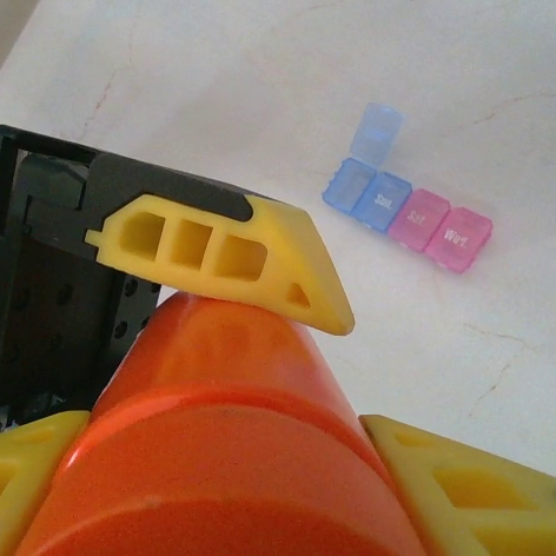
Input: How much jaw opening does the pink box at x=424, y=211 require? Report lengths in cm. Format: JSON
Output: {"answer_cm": 2.8}
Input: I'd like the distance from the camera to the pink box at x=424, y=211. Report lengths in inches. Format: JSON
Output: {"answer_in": 12.5}
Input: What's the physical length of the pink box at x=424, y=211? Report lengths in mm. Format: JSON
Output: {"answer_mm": 40}
